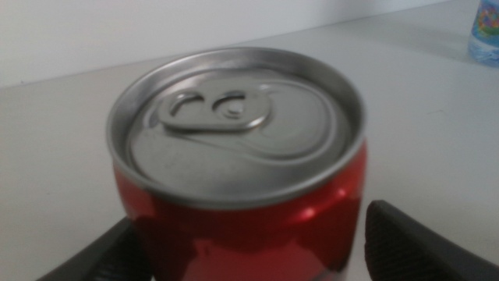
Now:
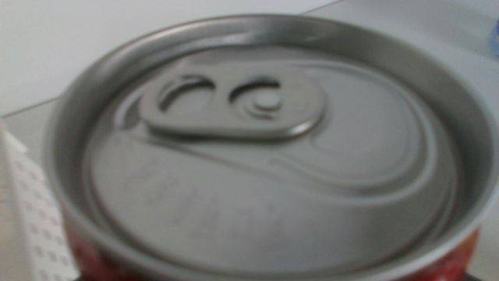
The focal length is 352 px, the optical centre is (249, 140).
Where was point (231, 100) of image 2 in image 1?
moved
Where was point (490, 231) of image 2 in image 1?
[469, 202]
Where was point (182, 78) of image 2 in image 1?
moved
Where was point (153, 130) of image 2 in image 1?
moved
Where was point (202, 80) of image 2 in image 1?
moved
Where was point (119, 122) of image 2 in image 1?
moved
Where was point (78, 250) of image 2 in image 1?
on the gripper
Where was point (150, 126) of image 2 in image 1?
moved
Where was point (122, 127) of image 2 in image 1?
moved
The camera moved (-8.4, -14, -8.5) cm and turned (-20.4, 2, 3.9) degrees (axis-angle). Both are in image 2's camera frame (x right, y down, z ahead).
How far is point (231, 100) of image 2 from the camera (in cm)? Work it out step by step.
Match in image 1: it moved, so can't triangulate
Depth ≈ 15.4 cm
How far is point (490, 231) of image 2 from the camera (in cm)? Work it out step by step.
Match in image 1: (469, 202)
Lens distortion: small
Corrected for the turn = (469, 202) rotated by (20.4, -2, -3.9) degrees = (453, 61)
Parallax in y = 61 − 231 = -170 px
Pixels from centre = 61 − 140 = -79 px
Depth = (focal length × move down − pixels from centre × move ahead) / parallax = (352 × (-14) − (-79) × (-8.5)) / (-170) = (-4928 − 671.5) / (-170) = -5599.5 / (-170) = 32.9 cm
